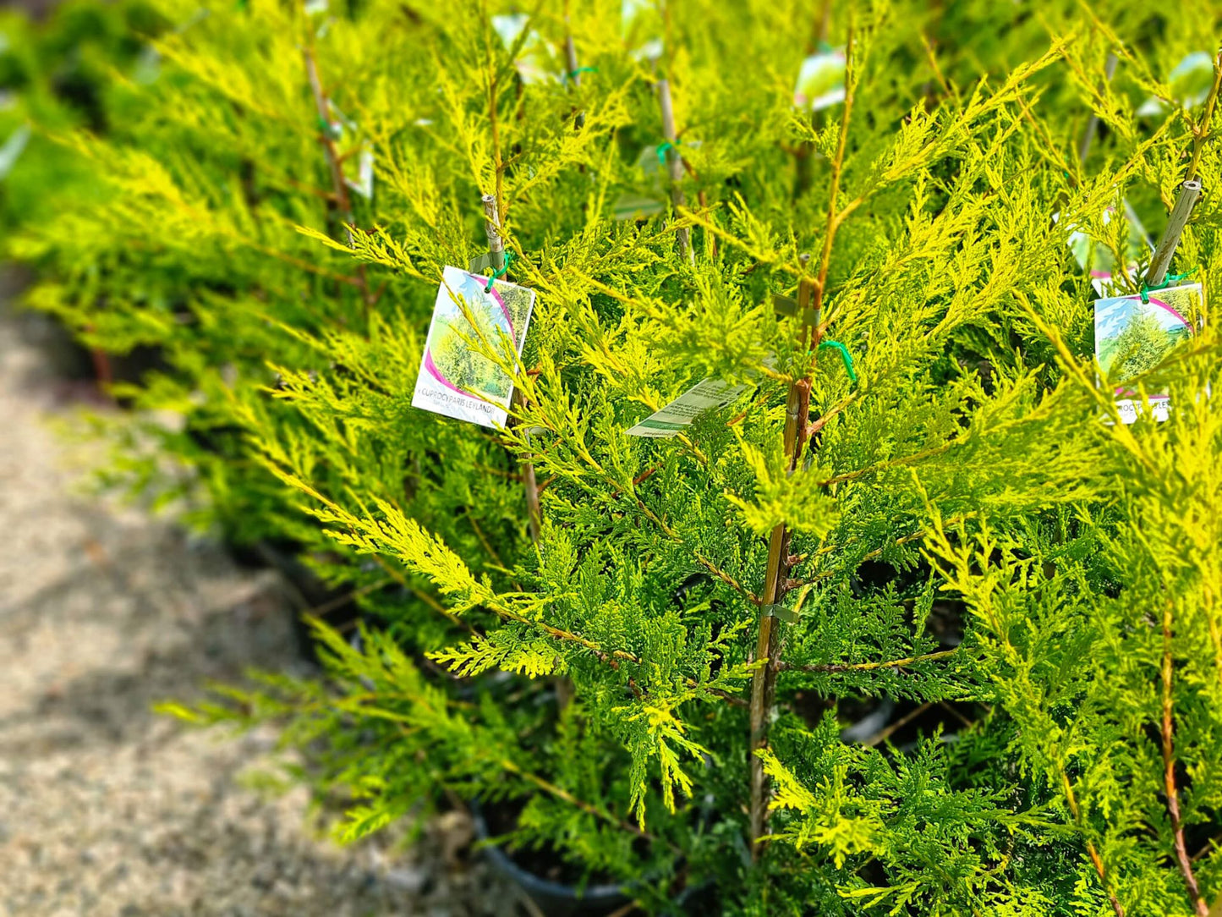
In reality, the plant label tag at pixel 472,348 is 0.079 m wide.
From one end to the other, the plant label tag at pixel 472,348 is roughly 0.122 m.
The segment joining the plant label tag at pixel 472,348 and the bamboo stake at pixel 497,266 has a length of 0.090 m.
